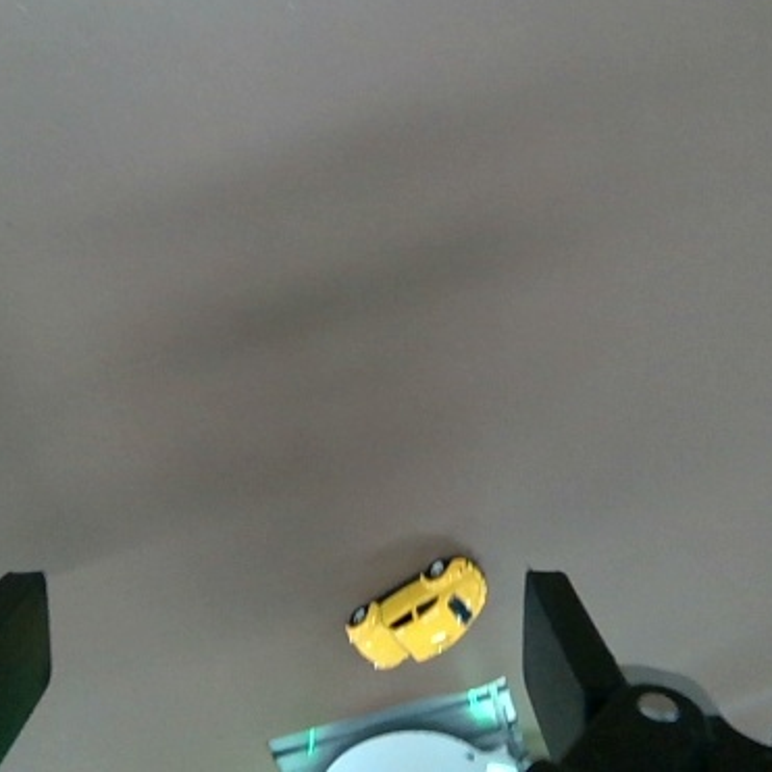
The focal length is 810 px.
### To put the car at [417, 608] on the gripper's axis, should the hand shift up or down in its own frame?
Go down.

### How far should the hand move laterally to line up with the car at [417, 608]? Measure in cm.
Close to 6cm right.

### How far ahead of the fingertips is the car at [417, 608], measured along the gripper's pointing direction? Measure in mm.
Approx. 384mm.

